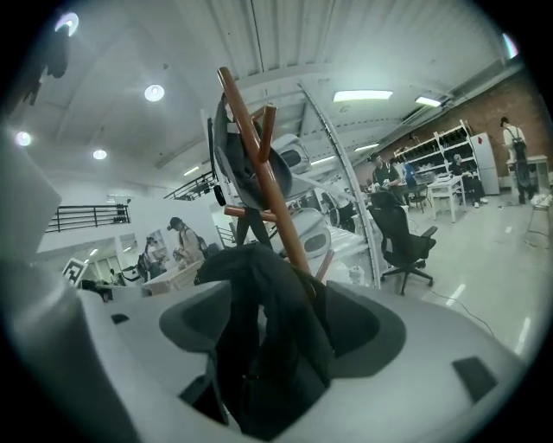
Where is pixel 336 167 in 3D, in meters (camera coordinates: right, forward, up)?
(0.303, 0.589, 0.258)

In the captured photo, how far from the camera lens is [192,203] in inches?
144.61

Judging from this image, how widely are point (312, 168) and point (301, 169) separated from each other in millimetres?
60

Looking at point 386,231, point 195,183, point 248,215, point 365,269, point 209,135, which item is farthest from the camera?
point 195,183

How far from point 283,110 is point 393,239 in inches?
57.36

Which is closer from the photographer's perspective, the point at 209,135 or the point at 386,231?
the point at 209,135

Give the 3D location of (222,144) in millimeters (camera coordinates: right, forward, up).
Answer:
(-109, 236, 155)

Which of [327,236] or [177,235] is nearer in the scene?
[327,236]

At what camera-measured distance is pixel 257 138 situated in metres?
0.22

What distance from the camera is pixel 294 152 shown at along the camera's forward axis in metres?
0.55

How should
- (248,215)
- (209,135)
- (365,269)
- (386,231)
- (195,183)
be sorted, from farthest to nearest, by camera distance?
1. (195,183)
2. (386,231)
3. (365,269)
4. (209,135)
5. (248,215)

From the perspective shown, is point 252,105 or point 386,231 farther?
point 386,231

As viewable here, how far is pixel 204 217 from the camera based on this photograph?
12.019 ft

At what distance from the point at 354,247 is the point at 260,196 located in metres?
0.57

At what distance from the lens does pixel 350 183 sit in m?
0.56

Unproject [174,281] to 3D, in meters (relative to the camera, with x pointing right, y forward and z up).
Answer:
(-1.182, 1.205, -0.728)

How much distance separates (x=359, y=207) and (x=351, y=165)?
0.20 metres

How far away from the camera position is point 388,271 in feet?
4.34

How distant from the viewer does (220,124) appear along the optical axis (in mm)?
239

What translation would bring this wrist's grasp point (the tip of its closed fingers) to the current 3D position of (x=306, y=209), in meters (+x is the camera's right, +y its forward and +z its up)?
(0.175, 0.595, 0.104)

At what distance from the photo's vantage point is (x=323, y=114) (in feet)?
1.73

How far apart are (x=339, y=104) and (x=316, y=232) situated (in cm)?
217.8

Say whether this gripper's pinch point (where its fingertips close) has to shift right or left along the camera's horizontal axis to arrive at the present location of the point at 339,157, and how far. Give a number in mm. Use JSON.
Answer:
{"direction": "right", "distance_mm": 316}

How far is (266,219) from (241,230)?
0.152 feet

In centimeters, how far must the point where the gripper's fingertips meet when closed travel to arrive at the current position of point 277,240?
58.1

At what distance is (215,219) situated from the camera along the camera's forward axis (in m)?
3.94

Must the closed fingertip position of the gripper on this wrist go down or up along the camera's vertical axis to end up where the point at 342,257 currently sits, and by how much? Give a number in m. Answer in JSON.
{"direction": "down", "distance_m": 0.127}
